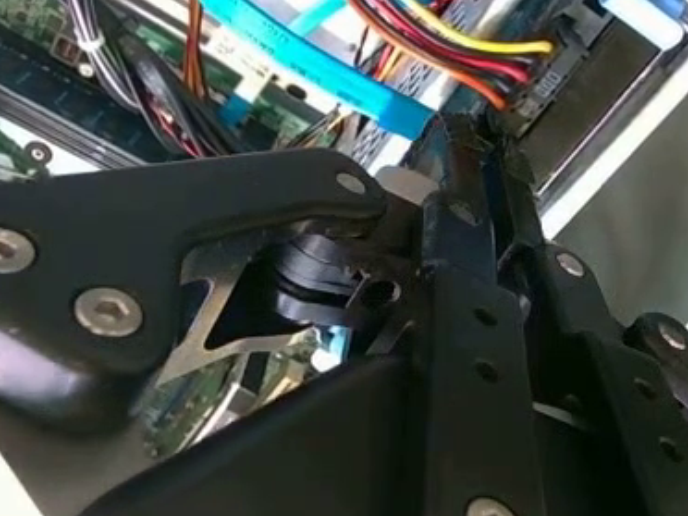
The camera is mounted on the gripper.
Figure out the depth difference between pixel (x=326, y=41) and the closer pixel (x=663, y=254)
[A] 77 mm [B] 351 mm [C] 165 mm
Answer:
[A] 77 mm
